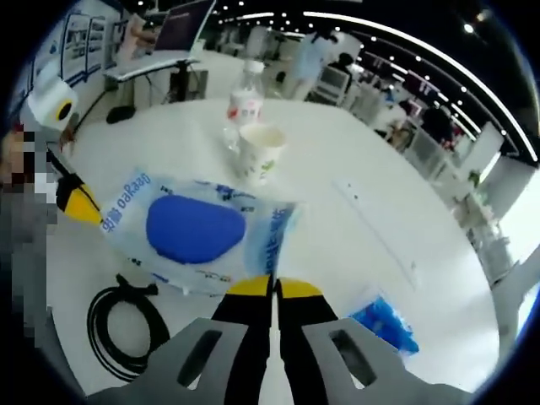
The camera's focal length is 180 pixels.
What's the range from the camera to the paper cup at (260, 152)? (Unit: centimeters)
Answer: 24.0 centimeters
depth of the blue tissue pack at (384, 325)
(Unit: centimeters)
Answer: 15.0 centimeters
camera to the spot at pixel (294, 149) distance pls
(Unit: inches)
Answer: 15.7 inches
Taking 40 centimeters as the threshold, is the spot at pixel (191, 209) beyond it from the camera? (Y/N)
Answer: N
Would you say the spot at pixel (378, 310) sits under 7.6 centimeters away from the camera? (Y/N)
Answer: N
